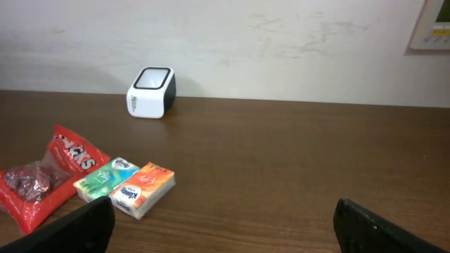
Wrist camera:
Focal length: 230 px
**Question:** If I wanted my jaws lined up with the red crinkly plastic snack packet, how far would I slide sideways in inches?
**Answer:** left: 9.4 in

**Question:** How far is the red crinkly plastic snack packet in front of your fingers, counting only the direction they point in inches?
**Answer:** approximately 6.2 in

